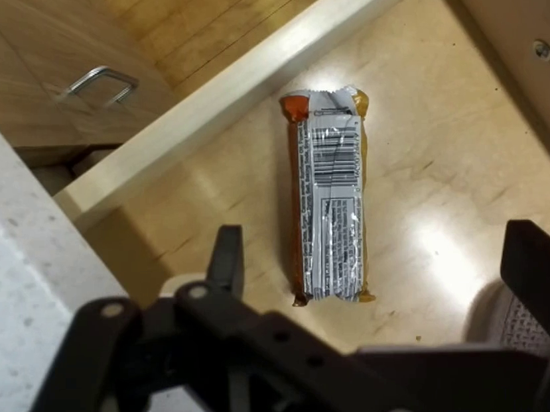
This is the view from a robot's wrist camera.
<question>Relative to the camera, is the spot at pixel (489, 10) nearer than the side wall seen at (245, 84)? Answer yes or no.</question>
<answer>No.</answer>
<question>Please tell me the depth of the spot at pixel (211, 112) as seen from the camera.</question>
<answer>19.1 centimeters.</answer>
<question>Identify the one closer to the camera: the spot at pixel (105, 365) or the spot at pixel (188, 229).</question>
<answer>The spot at pixel (105, 365).</answer>
<question>Depth of the spot at pixel (278, 389) from the viewer?</question>
<answer>8.6 centimeters.</answer>
<question>Is the spot at pixel (437, 107) or the spot at pixel (93, 170) the nearer one?</question>
<answer>The spot at pixel (93, 170).</answer>
